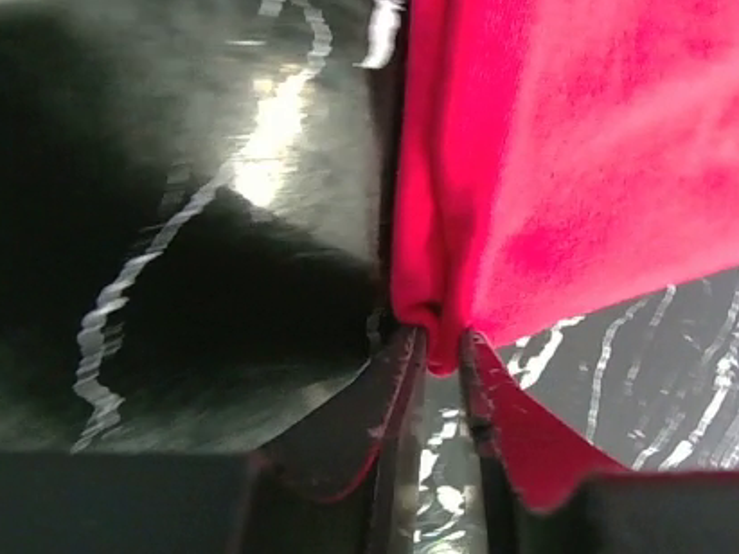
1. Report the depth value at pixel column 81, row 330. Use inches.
about 4.3 in
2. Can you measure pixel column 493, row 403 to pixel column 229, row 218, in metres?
about 0.051 m
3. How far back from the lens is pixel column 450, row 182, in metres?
about 0.134 m
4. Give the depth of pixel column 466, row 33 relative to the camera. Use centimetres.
about 12.2 cm
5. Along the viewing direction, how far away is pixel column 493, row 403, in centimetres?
about 10.3 cm
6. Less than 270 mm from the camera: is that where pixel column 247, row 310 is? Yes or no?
yes
